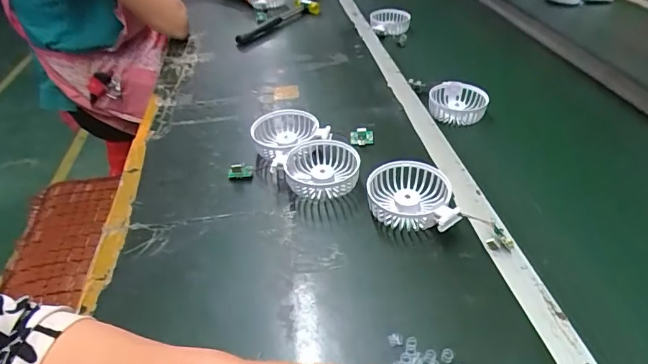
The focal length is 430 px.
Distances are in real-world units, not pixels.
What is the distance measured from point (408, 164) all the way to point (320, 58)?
387 mm

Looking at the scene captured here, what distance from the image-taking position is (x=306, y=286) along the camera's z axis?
406 millimetres

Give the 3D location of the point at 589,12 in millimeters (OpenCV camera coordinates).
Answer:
(770, -493, 1240)

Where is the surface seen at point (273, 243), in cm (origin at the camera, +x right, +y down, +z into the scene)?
(-5.4, 6.5, 45.6)

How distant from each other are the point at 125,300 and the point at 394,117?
433 mm

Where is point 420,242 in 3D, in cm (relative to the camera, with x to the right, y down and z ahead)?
(10.0, 6.3, 44.5)

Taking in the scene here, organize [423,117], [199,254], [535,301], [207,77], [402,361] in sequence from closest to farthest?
[402,361], [535,301], [199,254], [423,117], [207,77]

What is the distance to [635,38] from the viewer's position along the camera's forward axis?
1302 millimetres

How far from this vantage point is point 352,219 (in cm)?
48.4

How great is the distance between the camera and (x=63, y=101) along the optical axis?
0.984 metres

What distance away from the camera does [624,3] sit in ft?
4.019

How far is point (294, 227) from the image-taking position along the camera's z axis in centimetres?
47.4

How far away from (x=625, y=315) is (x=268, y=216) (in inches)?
22.22

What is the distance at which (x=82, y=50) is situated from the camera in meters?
0.960

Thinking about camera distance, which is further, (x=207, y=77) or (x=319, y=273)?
(x=207, y=77)

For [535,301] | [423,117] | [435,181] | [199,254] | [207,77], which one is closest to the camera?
[535,301]

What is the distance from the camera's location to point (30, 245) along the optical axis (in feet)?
2.344

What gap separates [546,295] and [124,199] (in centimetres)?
47.8

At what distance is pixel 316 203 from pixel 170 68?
0.494 m

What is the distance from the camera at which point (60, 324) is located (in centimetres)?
29.7

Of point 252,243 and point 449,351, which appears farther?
point 252,243

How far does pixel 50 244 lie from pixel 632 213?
0.915 meters

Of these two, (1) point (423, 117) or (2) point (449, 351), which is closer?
(2) point (449, 351)
